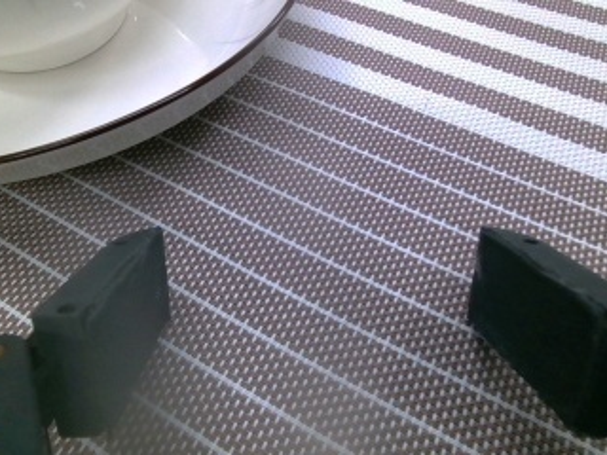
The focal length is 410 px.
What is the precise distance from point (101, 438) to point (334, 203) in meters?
0.08

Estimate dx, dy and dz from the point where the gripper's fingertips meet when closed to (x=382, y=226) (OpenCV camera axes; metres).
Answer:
(0.019, -0.006, 0.004)

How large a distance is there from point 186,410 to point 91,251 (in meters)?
0.05

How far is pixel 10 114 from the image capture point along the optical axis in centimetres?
12.2

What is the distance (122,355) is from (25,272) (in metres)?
0.06

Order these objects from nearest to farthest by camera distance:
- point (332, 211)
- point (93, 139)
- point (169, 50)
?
point (93, 139) → point (332, 211) → point (169, 50)

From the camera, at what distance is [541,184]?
12.6 cm

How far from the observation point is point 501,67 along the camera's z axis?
151 millimetres

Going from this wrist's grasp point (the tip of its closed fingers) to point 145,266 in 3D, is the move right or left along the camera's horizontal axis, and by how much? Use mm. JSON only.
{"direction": "left", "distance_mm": 33}

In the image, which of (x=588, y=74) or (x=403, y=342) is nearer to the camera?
(x=403, y=342)

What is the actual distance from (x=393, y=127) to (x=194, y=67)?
69 mm

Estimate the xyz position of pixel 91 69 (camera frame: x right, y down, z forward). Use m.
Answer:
(-0.072, -0.054, 0.135)

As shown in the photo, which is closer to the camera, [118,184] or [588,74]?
[118,184]

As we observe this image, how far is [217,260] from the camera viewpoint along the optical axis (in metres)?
0.11

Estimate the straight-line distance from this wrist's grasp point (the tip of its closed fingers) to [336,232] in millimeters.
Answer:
8

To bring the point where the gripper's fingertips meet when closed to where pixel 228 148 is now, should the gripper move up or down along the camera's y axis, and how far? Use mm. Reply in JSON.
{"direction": "up", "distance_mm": 31}

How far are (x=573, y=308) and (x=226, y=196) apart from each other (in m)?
0.09

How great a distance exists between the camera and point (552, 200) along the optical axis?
0.404 ft

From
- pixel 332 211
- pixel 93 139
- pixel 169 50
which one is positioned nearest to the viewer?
pixel 93 139

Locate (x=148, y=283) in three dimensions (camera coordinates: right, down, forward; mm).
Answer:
(-30, 11, 77)

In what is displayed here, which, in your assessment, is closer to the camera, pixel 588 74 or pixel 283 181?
pixel 283 181

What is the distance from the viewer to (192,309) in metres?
0.10

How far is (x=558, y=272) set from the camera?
71 millimetres

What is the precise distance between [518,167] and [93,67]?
0.14 metres

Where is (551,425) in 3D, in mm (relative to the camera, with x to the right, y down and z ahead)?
(55, 44, 93)

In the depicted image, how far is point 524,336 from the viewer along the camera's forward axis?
7.6cm

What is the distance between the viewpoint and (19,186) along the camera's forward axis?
0.387 ft
